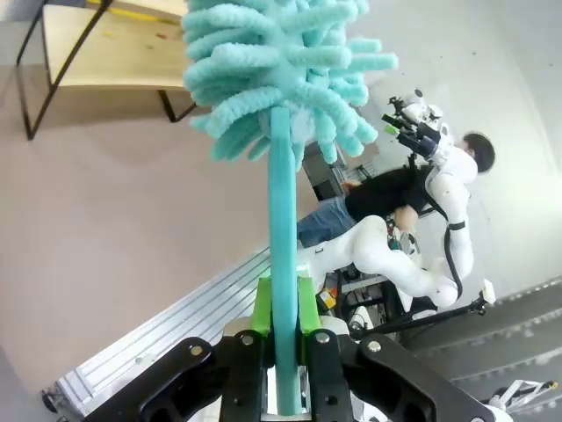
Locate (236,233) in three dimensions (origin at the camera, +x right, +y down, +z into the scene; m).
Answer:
(-0.115, 0.048, 0.981)

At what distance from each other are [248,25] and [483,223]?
2.99 metres

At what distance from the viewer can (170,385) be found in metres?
0.08

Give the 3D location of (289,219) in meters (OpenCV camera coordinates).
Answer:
(0.006, 0.001, 0.122)

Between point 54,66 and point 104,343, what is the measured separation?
506mm

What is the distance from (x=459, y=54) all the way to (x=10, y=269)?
3.09 metres

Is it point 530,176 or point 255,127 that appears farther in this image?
point 530,176

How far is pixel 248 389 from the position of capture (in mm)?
81

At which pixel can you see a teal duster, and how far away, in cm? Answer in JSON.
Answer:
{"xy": [281, 70], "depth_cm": 11.6}

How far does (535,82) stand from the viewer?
1.85m

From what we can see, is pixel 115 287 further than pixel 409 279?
No

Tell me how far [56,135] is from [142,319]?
1.414 feet

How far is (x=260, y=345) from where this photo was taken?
0.333 ft

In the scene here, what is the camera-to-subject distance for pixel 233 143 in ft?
0.44

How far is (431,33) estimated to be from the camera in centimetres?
223.9

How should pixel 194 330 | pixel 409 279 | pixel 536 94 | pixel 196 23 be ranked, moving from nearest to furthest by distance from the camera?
pixel 196 23
pixel 194 330
pixel 409 279
pixel 536 94

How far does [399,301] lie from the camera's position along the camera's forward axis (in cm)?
133.9

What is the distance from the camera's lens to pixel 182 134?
93.2cm
